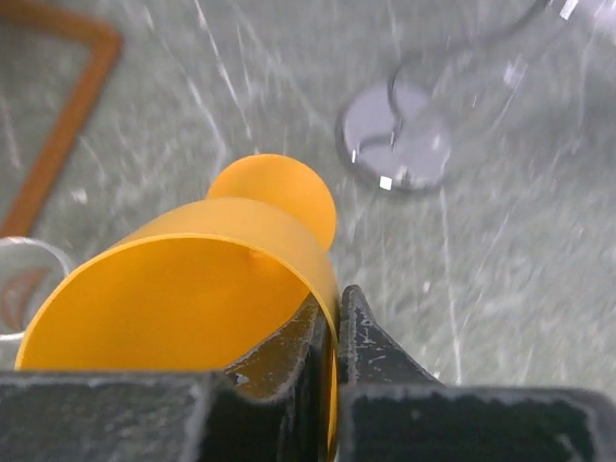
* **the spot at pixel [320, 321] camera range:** 10.8 centimeters
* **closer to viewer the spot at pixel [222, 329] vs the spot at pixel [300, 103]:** the spot at pixel [222, 329]
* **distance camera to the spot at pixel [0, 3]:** 51.2 centimeters
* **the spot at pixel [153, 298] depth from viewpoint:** 16.2 centimeters
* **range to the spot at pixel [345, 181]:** 53.0 centimeters
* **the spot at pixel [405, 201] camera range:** 53.2 centimeters
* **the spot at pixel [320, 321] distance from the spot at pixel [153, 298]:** 7.6 centimeters
